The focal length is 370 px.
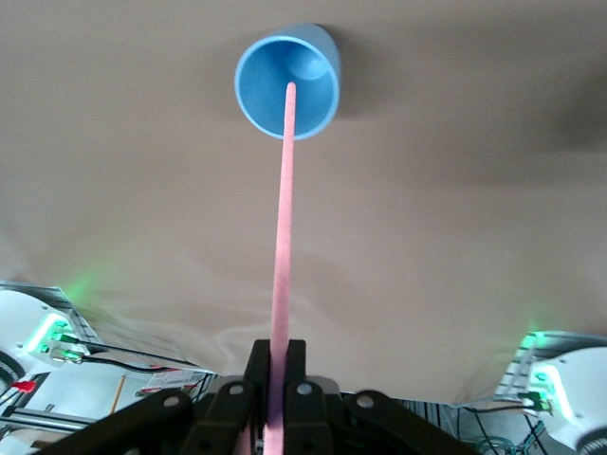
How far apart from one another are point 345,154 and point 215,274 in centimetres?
30.7

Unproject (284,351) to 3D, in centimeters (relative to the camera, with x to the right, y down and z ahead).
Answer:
(-0.9, 5.0, 14.9)

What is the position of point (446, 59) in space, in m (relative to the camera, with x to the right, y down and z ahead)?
(0.132, -0.159, 0.342)

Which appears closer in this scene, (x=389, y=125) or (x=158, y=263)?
(x=389, y=125)

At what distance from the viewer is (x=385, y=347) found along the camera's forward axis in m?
0.653

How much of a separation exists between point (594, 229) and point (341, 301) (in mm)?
347

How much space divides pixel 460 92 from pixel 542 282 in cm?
30.2

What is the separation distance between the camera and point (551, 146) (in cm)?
37.8

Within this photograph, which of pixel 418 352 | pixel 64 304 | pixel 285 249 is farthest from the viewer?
pixel 64 304

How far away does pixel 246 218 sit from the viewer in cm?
51.0

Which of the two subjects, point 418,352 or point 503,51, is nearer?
point 503,51

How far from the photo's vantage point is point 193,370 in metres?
0.833

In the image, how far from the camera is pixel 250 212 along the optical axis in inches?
19.75

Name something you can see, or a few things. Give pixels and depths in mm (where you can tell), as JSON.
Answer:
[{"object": "open blue cup", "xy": [284, 81]}, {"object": "chopstick", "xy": [283, 236], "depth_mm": 197}]

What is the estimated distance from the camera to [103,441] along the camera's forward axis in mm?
93

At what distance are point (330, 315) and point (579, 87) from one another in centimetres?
44.9

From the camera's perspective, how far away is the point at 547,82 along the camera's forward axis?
34.0 centimetres

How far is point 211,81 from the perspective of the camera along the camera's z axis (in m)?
0.392
